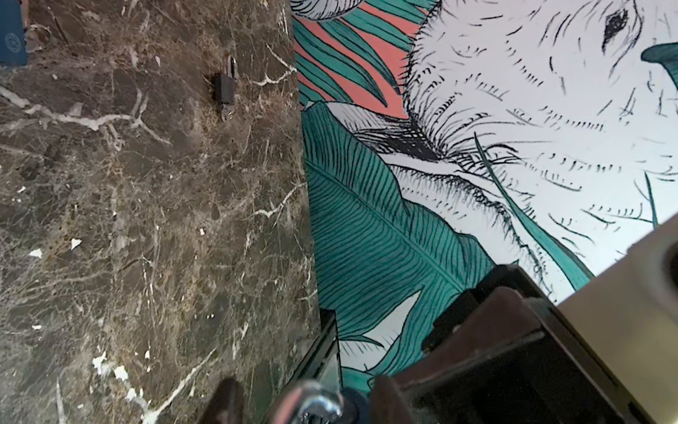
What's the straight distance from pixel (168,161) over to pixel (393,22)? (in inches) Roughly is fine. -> 20
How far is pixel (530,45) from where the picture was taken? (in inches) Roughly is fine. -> 27
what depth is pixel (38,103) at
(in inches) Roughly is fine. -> 10
